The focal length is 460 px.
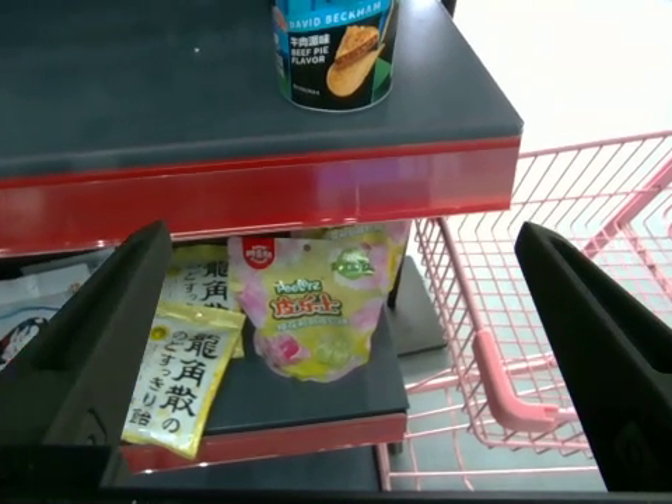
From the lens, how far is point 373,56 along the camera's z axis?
228 mm

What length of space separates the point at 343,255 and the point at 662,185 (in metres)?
0.500

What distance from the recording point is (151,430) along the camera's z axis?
507 millimetres

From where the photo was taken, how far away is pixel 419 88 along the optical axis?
0.857 feet

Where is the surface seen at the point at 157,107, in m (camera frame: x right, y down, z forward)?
(-0.101, -0.082, 0.253)

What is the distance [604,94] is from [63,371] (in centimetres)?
206.9

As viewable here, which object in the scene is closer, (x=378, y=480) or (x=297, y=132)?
(x=297, y=132)

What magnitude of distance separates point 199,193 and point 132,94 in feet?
0.279

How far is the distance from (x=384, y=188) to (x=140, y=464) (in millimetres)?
486

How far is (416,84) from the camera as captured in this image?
0.264 meters

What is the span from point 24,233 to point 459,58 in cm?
26.8

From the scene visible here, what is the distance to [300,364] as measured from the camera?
21.59 inches

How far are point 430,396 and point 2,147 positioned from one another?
3.387ft

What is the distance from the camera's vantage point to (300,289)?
49.0 cm

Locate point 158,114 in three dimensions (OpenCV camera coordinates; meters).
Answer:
(-0.099, -0.077, 0.248)

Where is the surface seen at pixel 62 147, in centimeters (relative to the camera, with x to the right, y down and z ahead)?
(-14.2, -5.4, 22.7)

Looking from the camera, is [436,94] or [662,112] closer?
[436,94]

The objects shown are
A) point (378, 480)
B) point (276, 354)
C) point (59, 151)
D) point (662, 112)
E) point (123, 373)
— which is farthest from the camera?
point (662, 112)

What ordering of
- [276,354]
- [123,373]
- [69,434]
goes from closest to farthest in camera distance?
[69,434]
[123,373]
[276,354]

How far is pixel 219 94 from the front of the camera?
262 mm

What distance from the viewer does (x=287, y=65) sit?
0.776 ft

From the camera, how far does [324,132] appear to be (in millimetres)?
236

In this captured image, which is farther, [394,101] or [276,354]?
[276,354]
